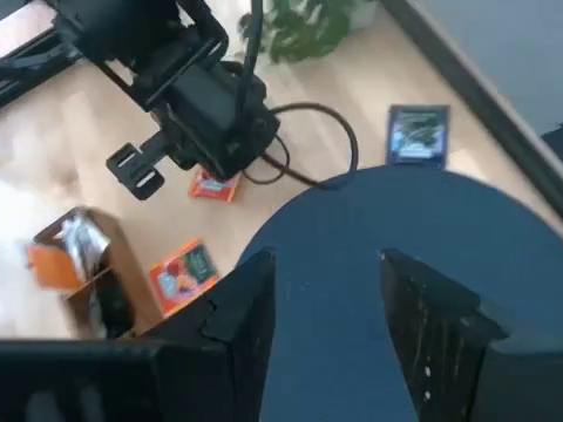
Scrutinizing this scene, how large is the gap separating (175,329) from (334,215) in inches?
14.55

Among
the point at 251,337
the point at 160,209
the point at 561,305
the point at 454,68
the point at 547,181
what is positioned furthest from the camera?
the point at 160,209

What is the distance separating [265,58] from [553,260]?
402mm

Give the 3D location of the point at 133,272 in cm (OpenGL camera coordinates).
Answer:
(-17.3, -7.2, -44.5)

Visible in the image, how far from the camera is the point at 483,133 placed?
409mm

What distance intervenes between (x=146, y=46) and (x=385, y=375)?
0.349m

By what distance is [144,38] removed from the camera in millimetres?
255

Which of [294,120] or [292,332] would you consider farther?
[294,120]

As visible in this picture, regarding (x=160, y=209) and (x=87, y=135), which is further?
(x=87, y=135)

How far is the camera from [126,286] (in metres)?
0.412

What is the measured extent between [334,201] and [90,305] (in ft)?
0.965

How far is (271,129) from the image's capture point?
1.022 feet

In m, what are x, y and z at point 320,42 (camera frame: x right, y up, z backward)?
(0.045, 0.192, -0.430)

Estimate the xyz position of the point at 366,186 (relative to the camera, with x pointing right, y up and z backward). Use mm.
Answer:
(95, 27, -423)

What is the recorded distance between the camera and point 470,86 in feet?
1.368

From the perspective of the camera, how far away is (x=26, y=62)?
0.591m

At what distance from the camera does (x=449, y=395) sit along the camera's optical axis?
68 mm

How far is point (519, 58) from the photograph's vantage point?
1028 millimetres

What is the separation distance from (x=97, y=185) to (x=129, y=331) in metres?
0.230

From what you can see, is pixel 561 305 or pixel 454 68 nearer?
pixel 561 305

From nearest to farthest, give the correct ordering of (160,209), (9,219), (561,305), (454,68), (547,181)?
(561,305), (547,181), (454,68), (160,209), (9,219)

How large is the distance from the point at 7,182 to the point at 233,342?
65.3 centimetres

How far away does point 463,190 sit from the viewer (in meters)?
0.395
